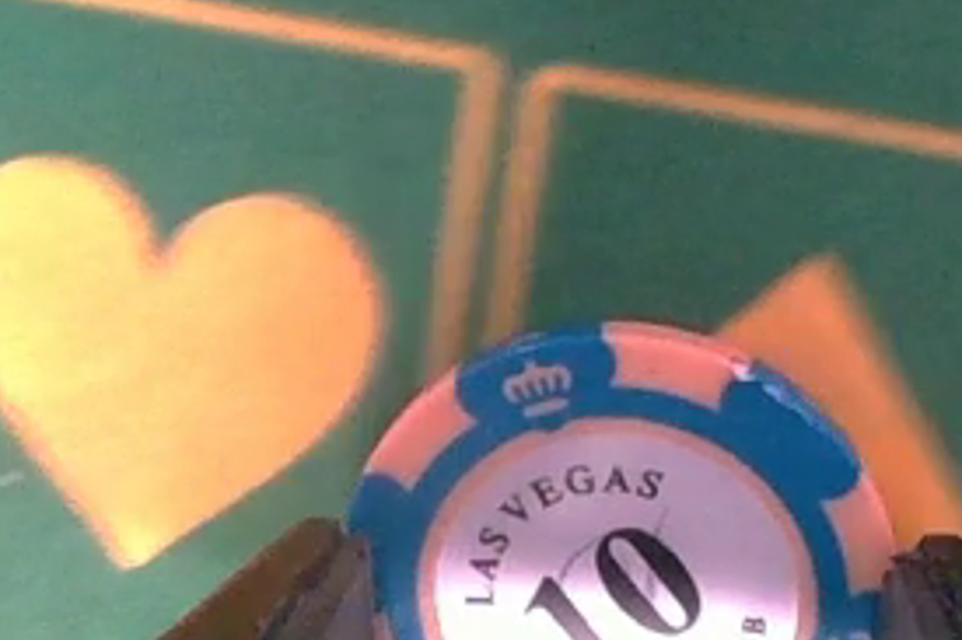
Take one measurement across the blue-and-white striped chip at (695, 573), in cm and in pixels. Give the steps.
Actual span ≈ 3.4 cm
Edge pixels: (381, 631), (890, 538)
Apparent span = sqrt((890 - 381)^2 + (631 - 538)^2) = 517 px
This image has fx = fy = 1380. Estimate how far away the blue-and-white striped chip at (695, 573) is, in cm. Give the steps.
Distance from the camera = focal length * actual span / apparent span = 1380 * 3.4 / 517 = 9.1 cm
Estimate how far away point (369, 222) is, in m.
0.095
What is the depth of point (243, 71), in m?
0.094
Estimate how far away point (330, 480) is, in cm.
9.9
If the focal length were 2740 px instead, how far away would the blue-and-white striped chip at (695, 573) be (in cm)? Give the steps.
Distance from the camera = focal length * actual span / apparent span = 2740 * 3.4 / 517 = 18.0 cm
